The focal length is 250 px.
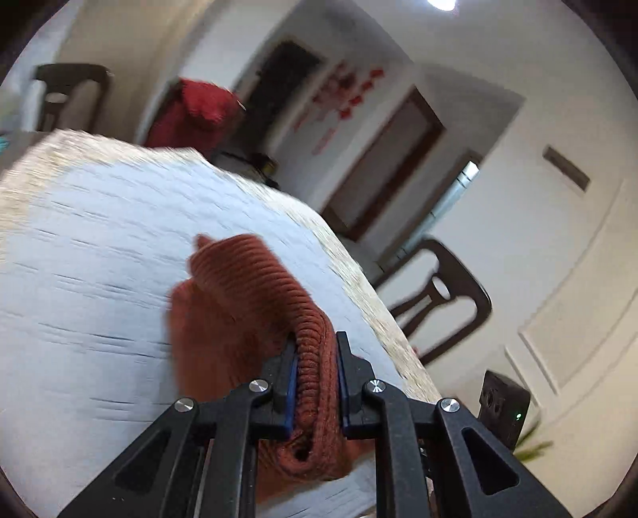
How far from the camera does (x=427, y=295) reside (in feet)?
2.559

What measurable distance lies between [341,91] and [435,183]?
158.3 cm

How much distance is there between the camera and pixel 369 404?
0.075m

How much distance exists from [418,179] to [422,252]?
230.2 cm

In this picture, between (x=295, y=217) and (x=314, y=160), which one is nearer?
(x=295, y=217)

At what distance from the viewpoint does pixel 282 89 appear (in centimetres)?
283.4

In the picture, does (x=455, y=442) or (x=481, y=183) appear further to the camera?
(x=481, y=183)

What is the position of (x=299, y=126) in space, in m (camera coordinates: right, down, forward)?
(-0.202, -1.976, 2.855)

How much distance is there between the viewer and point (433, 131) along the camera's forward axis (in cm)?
245.1

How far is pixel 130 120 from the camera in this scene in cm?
64.6

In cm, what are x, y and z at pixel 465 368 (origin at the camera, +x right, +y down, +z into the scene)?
(89.2, 55.4, 118.9)

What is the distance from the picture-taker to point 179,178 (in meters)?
0.411

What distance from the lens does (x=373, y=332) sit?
0.422m

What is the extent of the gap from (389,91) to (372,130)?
0.457 m

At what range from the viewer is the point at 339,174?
2.356 m

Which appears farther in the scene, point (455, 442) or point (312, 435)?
point (312, 435)

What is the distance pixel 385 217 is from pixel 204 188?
284.0 cm

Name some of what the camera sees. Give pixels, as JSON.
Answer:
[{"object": "green light", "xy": [518, 417]}]
